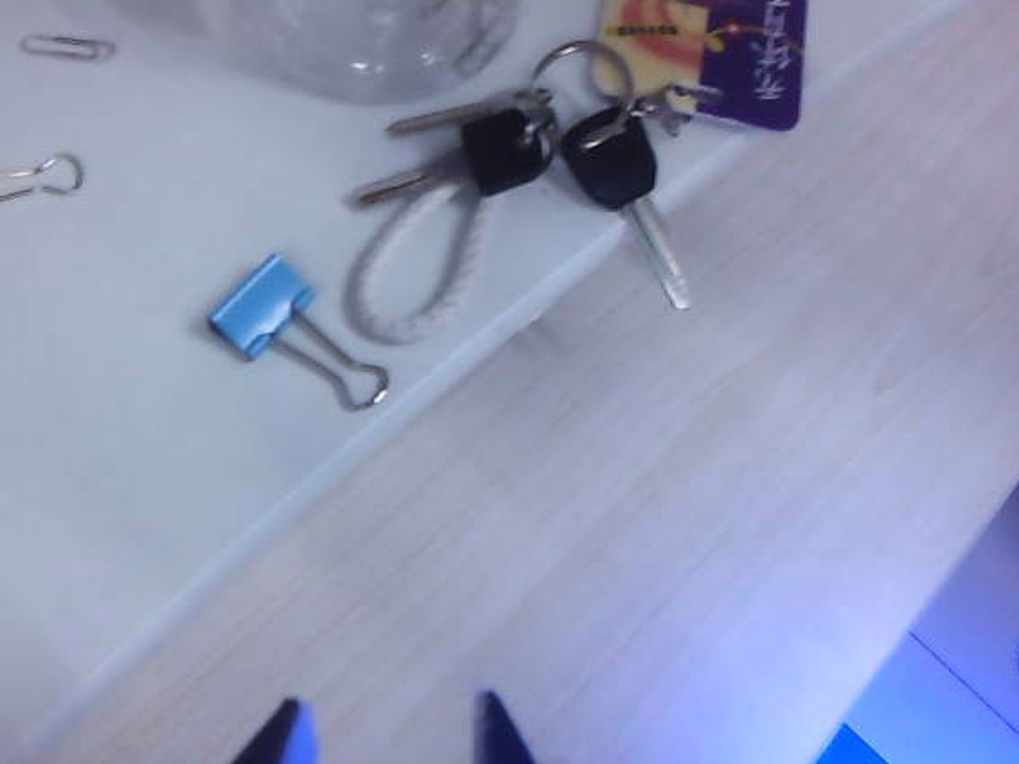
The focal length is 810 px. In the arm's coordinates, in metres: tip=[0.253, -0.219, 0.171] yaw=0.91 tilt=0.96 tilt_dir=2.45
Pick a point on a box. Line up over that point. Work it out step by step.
Box: at (356, 29)
Where the gripper would land: (407, 759)
Gap right in the image ≈ -0.028 m
Gap up in the image ≈ 0.207 m
Image right, in the arm's axes = (cos(yaw), sin(yaw)) = (cos(0.91), sin(0.91)) = (0.614, 0.790)
Image up, in the arm's axes = (-sin(yaw), cos(yaw)) = (-0.790, 0.614)
Move = gap right × image right + gap up × image up = -0.028 × (0.614, 0.790) + 0.207 × (-0.790, 0.614) = (-0.181, 0.105) m
Goal = tip + move = (0.253, -0.219) + (-0.181, 0.105) = (0.072, -0.114) m
Length of the move = √((-0.181)² + 0.105²) = 0.209 m
Already lined up (within 0.02 m)? 0.209 ≥ 0.02, so no
